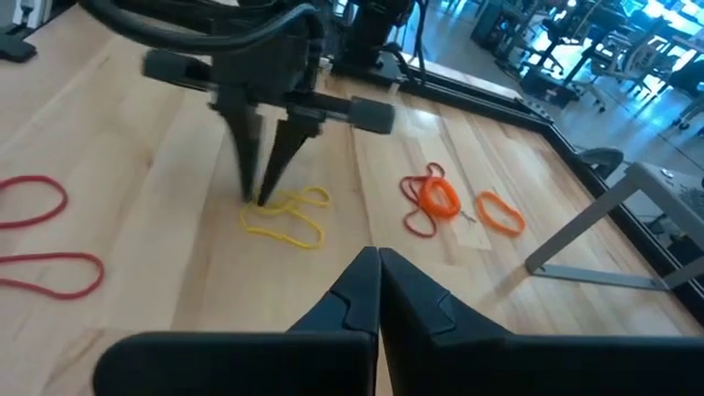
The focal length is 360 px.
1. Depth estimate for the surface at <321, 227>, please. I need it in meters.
0.298 m
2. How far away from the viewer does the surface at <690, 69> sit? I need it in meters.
4.101 m
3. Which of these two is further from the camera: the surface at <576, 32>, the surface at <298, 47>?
the surface at <576, 32>
